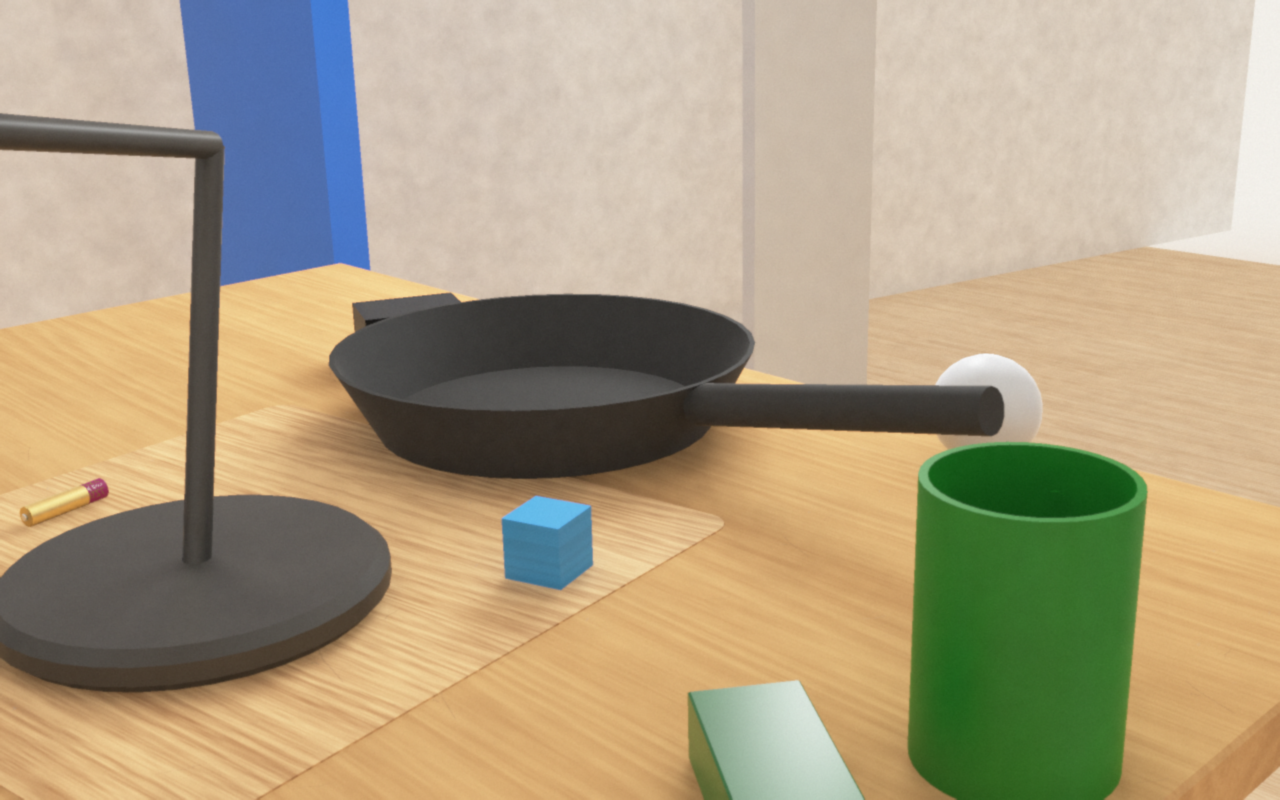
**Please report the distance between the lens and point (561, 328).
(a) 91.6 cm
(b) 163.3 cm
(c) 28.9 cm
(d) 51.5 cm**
(a) 91.6 cm

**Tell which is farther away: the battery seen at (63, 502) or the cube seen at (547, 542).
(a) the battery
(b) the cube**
(a) the battery

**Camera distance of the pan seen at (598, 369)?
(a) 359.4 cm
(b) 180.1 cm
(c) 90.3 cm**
(c) 90.3 cm

